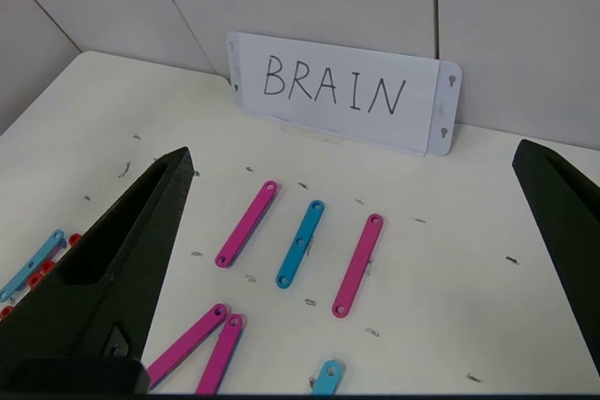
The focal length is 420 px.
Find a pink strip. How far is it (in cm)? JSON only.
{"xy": [342, 304], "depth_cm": 45.4}
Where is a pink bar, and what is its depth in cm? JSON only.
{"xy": [254, 214], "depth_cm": 54.3}
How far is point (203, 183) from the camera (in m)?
0.607
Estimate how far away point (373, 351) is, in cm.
42.7
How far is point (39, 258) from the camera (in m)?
0.588
